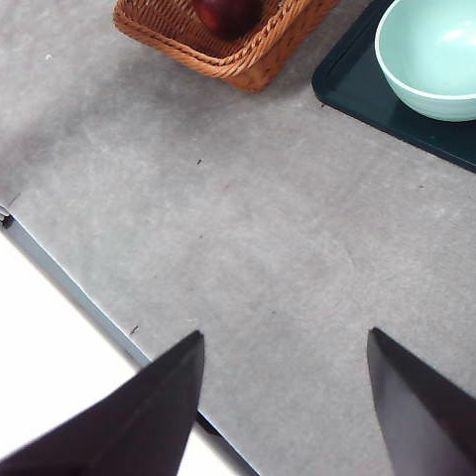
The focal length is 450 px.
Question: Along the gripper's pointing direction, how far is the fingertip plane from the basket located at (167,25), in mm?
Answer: 418 mm

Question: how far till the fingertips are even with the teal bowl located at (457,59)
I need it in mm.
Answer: 286 mm

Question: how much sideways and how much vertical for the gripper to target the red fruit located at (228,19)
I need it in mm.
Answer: left by 51 mm, then up by 110 mm

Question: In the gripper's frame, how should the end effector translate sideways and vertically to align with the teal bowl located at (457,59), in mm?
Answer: right by 140 mm, then up by 75 mm

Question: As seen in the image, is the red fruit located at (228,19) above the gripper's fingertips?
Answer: yes

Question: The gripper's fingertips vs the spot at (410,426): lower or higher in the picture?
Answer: higher

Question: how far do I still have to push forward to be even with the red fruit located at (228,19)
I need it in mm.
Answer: 359 mm

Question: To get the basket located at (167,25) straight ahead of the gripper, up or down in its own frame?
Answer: up

